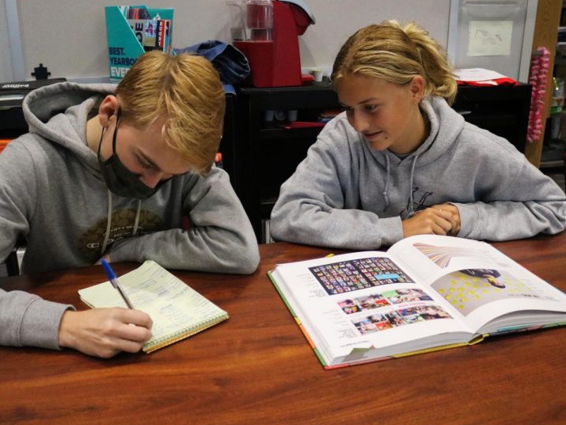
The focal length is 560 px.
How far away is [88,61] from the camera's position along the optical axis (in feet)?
7.45

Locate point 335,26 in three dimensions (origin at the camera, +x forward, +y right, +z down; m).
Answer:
(2.59, 0.24, -0.86)

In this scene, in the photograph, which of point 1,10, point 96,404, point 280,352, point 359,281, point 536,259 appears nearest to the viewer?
point 96,404

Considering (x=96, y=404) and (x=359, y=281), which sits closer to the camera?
(x=96, y=404)

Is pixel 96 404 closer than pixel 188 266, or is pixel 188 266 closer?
pixel 96 404

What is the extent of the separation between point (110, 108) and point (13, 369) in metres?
0.48

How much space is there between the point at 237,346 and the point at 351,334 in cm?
18

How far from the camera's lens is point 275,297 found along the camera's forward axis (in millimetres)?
1019

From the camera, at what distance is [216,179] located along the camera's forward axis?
1.21m

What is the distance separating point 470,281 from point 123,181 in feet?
2.20

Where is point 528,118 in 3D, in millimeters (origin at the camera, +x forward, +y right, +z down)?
(2730, 1165, -447)

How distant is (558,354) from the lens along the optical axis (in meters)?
0.87

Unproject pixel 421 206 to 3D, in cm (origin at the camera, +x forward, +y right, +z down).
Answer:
(145, 35, -2)

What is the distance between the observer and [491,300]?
95 centimetres

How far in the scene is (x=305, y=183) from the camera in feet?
4.47

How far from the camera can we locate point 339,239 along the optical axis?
48.3 inches

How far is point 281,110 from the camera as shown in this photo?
2310mm

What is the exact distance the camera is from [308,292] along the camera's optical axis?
1.00 m

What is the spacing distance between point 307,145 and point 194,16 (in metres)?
0.80

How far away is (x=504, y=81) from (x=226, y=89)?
131 cm

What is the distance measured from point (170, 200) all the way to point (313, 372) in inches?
23.2

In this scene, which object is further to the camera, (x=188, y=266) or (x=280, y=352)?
(x=188, y=266)

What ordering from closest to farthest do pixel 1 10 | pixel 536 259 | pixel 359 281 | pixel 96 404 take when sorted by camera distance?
1. pixel 96 404
2. pixel 359 281
3. pixel 536 259
4. pixel 1 10
